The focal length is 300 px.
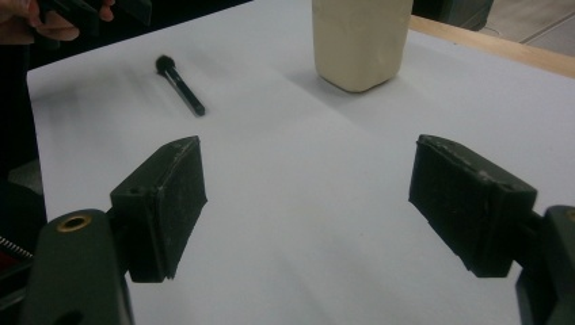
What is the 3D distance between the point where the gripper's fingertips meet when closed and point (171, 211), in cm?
5.3

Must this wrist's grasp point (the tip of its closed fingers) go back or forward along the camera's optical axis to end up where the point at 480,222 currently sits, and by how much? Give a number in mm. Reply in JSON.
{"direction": "back", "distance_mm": 37}

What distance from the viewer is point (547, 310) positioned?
6.2 centimetres

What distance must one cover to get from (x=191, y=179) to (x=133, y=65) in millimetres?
435

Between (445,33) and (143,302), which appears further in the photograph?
(445,33)

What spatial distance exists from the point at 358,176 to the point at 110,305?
216mm

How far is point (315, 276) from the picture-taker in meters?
0.189

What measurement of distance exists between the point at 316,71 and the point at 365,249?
253mm

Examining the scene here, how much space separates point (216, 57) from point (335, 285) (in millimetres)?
369

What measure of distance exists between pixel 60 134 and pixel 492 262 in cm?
41.1

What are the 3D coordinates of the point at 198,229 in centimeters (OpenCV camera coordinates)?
(-6.7, 5.1, 22.4)

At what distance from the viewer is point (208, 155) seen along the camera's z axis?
284mm

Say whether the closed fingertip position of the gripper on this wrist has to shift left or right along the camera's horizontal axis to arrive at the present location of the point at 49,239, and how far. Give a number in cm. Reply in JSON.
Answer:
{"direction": "left", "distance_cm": 5.9}

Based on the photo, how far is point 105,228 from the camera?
0.214 ft

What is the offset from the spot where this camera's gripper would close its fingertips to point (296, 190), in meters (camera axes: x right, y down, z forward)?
(-0.001, 0.016, 0.129)

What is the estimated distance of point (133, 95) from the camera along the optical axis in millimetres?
382

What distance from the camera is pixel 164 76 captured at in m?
0.410

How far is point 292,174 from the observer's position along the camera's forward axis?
0.255 metres

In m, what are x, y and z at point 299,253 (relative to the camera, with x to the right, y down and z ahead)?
(0.008, 0.063, 0.201)

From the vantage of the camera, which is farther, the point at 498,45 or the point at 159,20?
the point at 159,20

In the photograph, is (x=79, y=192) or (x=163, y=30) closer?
(x=79, y=192)

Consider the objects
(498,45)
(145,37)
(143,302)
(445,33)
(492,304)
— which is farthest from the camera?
(145,37)

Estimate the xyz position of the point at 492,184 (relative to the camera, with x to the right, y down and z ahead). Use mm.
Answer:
(51, 6, 72)

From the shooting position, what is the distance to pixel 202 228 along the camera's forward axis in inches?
8.85

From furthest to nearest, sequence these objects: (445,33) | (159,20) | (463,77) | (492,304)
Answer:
(159,20), (445,33), (463,77), (492,304)

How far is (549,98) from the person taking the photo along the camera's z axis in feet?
0.953

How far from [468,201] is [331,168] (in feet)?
0.575
